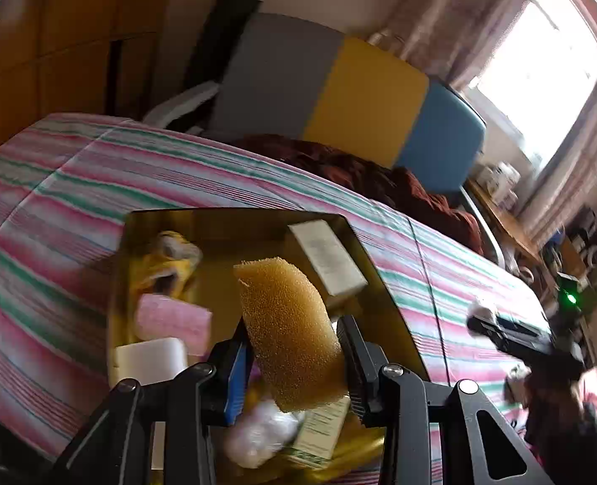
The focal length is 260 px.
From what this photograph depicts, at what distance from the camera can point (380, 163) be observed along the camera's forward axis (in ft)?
3.203

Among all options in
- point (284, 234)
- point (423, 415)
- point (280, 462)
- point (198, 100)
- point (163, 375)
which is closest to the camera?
point (423, 415)

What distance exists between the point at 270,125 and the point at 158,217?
0.795 metres

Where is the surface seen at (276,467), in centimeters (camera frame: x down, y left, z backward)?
(19.5, 1.9, -15.9)

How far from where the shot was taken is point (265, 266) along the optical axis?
110mm

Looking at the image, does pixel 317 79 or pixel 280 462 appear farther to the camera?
pixel 317 79

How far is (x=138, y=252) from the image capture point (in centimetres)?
25.5

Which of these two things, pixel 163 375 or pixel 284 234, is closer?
pixel 163 375

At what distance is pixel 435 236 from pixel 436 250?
0.061 metres

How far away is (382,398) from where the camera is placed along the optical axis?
6.5 centimetres

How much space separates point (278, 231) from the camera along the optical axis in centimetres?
33.3

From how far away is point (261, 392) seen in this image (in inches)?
7.10

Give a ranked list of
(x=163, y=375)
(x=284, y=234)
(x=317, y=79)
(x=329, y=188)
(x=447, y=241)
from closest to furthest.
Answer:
(x=163, y=375), (x=284, y=234), (x=329, y=188), (x=447, y=241), (x=317, y=79)

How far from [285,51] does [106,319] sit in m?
0.984

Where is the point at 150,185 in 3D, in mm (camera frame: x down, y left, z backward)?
(-88, 222, -337)

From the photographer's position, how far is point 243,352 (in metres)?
0.088

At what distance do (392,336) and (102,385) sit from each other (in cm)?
30.4

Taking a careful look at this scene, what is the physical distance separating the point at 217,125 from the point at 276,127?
0.782ft

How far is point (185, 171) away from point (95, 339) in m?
0.297

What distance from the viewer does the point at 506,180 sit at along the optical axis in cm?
104.7

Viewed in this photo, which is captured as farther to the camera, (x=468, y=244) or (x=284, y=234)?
(x=468, y=244)

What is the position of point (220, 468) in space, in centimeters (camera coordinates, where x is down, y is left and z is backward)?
(18.7, 6.5, -14.5)

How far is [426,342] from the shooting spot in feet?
1.038
